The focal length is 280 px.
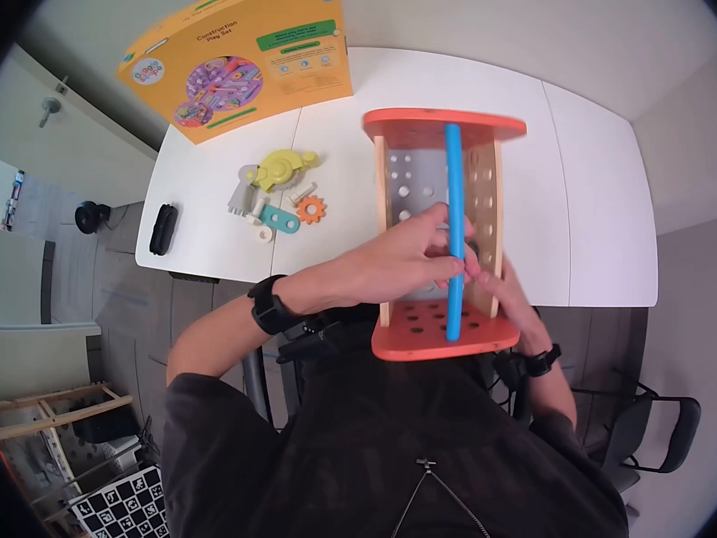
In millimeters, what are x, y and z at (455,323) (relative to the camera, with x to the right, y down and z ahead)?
(103, 59, 277)

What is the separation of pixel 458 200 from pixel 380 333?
0.174m

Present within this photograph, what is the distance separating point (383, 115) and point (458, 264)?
0.512 ft

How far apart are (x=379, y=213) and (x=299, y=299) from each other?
134mm

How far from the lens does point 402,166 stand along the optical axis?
37.0 centimetres

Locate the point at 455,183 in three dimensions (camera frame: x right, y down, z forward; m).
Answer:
(0.092, -0.082, 0.243)

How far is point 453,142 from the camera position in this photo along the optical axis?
0.770ft

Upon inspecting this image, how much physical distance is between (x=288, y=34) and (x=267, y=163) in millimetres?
246

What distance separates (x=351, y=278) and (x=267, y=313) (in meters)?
0.084

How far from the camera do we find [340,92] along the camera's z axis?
507 millimetres

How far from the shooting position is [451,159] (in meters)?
0.240

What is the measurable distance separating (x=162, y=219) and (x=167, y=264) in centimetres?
10.4

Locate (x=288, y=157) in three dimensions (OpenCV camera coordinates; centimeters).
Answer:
(-13.2, -20.5, 47.1)

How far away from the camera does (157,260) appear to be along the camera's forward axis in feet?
1.723

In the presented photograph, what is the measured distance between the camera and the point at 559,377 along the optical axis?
0.315 m

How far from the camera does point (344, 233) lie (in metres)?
0.498

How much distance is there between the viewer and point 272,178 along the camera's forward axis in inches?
18.88

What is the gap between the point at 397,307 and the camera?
38.4 centimetres

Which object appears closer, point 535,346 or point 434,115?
point 434,115
